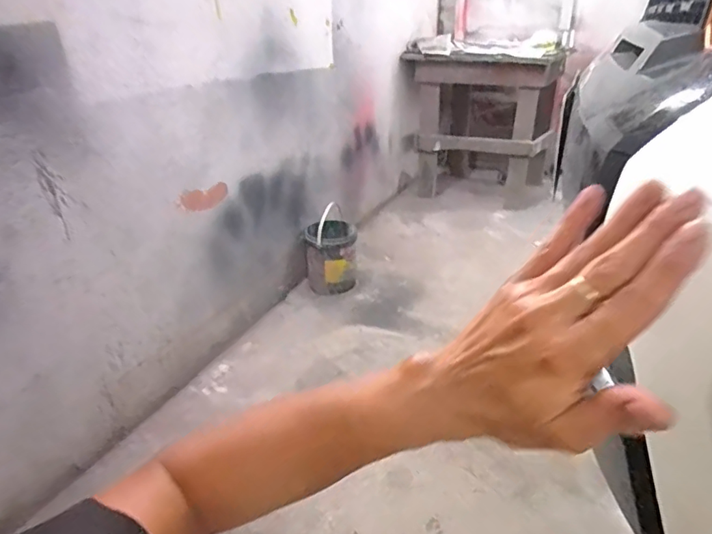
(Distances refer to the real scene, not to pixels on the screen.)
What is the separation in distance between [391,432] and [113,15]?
1.044 meters

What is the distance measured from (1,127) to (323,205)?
109.3 centimetres

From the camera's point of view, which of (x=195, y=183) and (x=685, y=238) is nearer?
(x=685, y=238)

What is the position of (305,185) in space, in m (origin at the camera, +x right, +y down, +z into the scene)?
(-0.174, -0.282, 1.737)

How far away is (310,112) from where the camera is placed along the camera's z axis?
5.468 feet

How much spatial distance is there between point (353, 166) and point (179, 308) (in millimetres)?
1085

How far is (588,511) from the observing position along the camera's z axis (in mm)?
999

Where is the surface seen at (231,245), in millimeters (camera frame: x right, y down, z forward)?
(-353, -60, 1423)

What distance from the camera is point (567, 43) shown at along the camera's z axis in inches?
99.72

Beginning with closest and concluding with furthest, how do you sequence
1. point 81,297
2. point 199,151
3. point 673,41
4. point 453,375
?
point 453,375, point 673,41, point 81,297, point 199,151

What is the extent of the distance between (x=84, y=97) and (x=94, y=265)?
340mm

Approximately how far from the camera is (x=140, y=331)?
1.155 m

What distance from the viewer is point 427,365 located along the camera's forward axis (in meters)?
0.307

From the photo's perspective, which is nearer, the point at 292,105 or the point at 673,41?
the point at 673,41

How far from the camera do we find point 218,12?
1.189m

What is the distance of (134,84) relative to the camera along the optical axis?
41.97 inches

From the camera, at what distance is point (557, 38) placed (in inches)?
97.97

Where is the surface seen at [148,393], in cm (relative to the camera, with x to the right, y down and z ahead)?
(-49.8, 30.1, 120.3)

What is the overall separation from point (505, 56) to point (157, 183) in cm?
171.2

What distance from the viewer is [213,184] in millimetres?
1354

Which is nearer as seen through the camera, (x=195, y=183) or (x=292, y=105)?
(x=195, y=183)

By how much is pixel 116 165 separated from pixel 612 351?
1105mm

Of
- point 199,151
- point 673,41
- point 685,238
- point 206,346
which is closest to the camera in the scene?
point 685,238
